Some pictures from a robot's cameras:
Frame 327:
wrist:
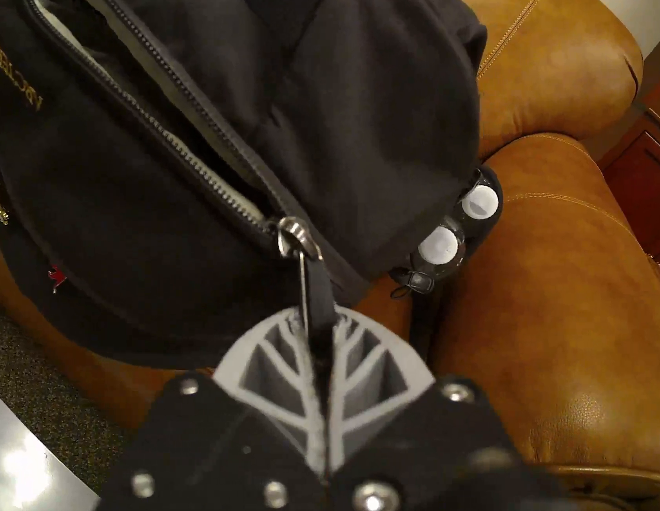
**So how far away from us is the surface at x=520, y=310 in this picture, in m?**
0.32 m.

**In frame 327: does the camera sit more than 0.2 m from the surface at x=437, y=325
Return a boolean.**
True

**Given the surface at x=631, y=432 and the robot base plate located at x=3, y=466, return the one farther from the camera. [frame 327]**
The robot base plate located at x=3, y=466.

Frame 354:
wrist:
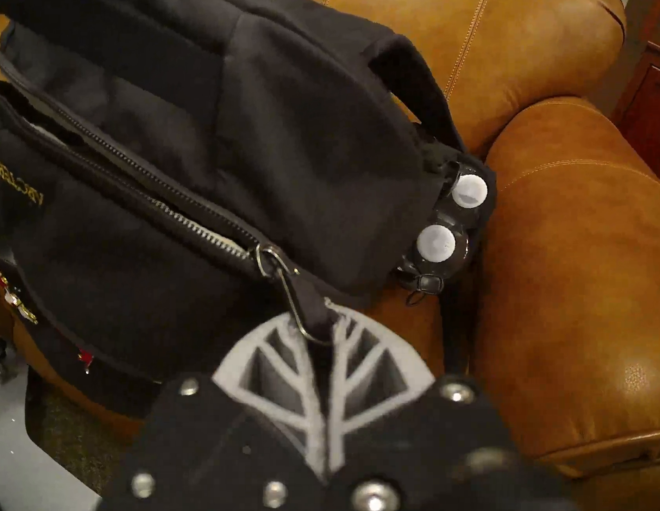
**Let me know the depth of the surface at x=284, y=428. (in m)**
0.07 m.

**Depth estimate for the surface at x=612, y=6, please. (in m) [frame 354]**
0.60 m.

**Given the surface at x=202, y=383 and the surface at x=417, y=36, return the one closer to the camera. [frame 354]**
The surface at x=202, y=383.

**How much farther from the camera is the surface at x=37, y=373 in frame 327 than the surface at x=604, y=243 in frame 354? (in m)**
0.30 m.

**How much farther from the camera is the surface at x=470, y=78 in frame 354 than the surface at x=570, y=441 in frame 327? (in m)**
0.41 m.

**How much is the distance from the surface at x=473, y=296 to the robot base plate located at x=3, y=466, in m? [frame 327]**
0.65 m.

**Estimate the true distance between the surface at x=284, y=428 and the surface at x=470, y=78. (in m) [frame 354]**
0.72 m.

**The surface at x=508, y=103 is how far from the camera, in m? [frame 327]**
0.66 m.

